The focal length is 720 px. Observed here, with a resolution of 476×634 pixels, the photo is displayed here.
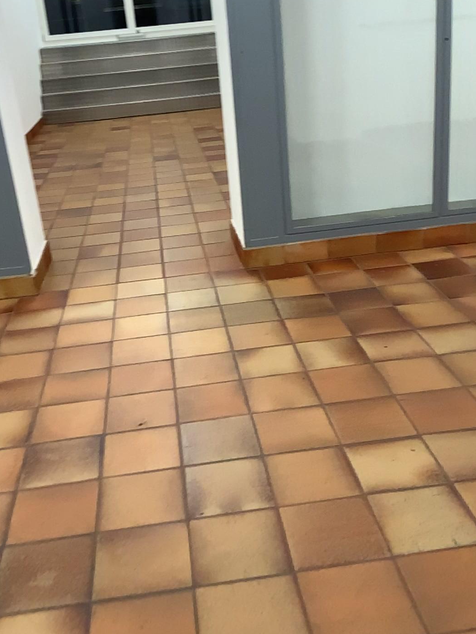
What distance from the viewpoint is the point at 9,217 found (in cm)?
368

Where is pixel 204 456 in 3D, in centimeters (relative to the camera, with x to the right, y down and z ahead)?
(-11, 44, 233)

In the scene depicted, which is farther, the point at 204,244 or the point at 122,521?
the point at 204,244

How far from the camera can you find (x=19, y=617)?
178cm

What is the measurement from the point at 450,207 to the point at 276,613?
305 cm

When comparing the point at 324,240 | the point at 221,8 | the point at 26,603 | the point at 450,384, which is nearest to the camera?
the point at 26,603

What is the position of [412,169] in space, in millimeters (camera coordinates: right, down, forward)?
(1008, -850, 4141)

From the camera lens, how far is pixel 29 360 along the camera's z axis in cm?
303

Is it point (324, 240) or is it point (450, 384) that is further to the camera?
point (324, 240)

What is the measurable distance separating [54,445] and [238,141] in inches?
74.2

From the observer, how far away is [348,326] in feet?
10.1

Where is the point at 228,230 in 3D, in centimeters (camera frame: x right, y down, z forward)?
(-6, -53, 442)

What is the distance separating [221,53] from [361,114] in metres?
0.98

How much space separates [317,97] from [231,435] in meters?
2.27

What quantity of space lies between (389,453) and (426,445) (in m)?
0.12

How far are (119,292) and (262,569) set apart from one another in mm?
2062

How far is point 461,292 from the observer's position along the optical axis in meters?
3.32

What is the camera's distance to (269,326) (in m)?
3.15

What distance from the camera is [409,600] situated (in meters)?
1.74

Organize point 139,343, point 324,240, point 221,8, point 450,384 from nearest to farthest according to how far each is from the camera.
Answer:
point 450,384 < point 139,343 < point 221,8 < point 324,240

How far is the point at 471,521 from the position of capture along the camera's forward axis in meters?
1.96

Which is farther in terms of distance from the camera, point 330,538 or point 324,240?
point 324,240

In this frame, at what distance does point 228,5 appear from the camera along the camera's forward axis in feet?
10.9
